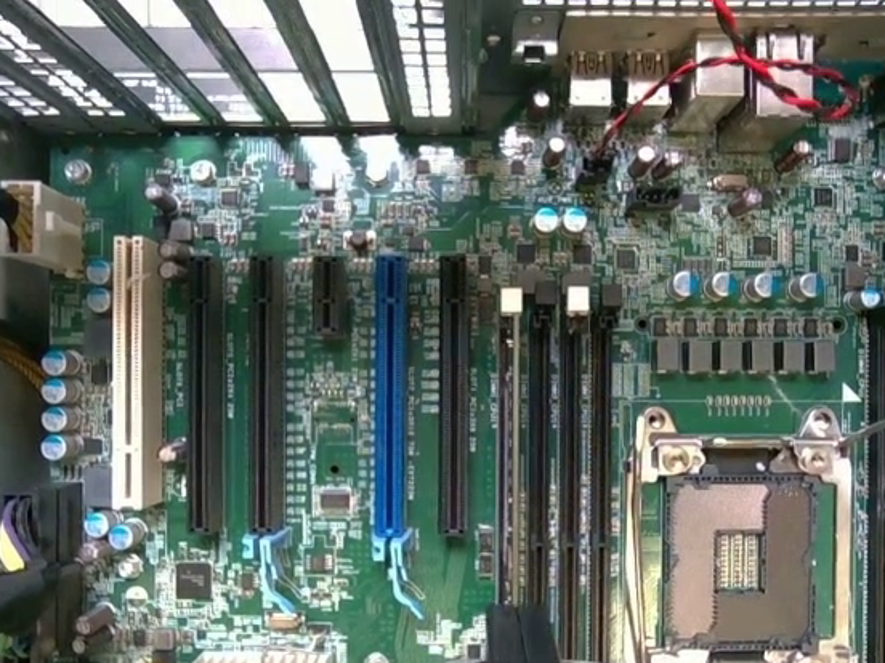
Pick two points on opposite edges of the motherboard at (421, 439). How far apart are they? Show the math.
Real size ~ 27.0 cm
Edge pixels: (47, 455), (864, 422)
Size in pixels = sqrt((864 - 47)**2 + (455 - 422)**2) = 818 px
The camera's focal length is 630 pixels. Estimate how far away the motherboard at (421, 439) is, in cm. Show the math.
Depth = focal length * real size / size in pixels = 630 * 27.0 / 818 = 20.8 cm
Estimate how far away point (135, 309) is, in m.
0.196
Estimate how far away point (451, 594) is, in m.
0.212
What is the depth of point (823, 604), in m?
0.211
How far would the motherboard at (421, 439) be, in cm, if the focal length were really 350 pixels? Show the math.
Depth = focal length * real size / size in pixels = 350 * 27.0 / 818 = 11.6 cm
